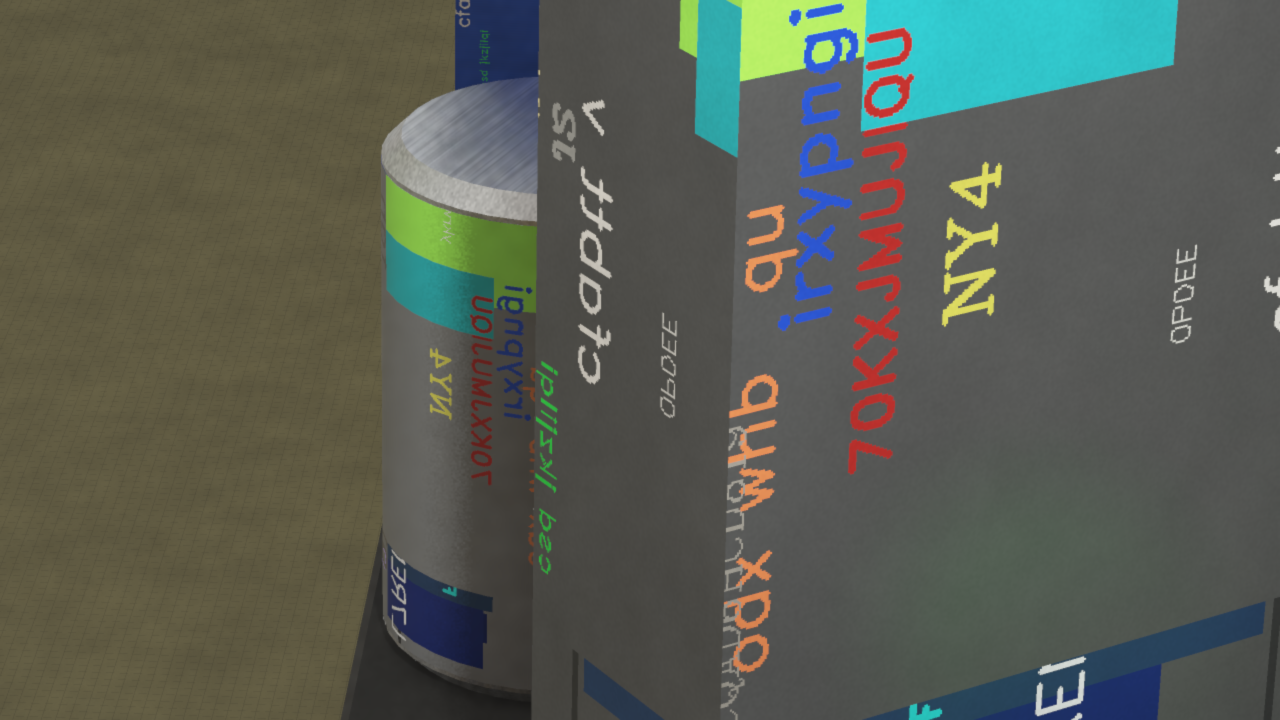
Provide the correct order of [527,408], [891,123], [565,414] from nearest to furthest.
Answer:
[891,123]
[565,414]
[527,408]

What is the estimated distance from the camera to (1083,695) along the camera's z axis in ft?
2.417

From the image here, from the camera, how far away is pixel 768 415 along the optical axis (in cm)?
67.7

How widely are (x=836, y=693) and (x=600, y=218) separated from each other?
0.085 meters

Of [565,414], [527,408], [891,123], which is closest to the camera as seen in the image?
[891,123]

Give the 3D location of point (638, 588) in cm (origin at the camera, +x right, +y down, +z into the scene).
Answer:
(0.0, 3.7, 70.8)

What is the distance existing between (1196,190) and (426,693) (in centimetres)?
24.3

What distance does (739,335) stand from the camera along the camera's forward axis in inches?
26.32

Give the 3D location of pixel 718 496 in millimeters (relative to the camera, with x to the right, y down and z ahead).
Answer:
(12, 21, 681)

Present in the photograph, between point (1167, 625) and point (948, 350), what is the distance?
0.078 meters

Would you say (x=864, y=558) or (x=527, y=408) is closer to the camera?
(x=864, y=558)

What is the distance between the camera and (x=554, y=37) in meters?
0.695

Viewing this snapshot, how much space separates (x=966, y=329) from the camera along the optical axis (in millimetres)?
693

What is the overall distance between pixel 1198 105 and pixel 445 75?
297.6 centimetres

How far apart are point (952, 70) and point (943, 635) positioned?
0.321 feet

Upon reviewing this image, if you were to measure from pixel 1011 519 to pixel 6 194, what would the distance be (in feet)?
9.013

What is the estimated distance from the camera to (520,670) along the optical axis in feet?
2.889

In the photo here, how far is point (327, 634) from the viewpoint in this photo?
2.741 meters

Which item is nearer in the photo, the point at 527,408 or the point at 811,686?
the point at 811,686

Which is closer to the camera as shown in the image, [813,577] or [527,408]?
[813,577]

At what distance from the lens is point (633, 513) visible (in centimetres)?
70.5

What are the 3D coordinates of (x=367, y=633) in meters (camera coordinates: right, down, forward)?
(-0.056, 0.057, 0.914)

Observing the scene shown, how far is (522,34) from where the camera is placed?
0.914 meters
